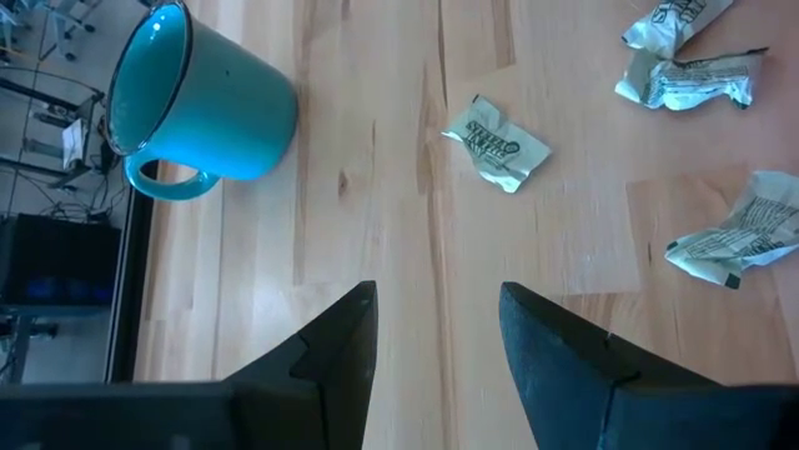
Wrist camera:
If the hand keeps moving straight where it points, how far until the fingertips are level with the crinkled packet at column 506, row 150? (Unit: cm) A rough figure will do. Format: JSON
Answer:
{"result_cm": 12}
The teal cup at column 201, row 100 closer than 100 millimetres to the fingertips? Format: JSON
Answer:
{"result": false}
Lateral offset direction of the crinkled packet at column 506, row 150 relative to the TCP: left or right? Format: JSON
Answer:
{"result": "right"}
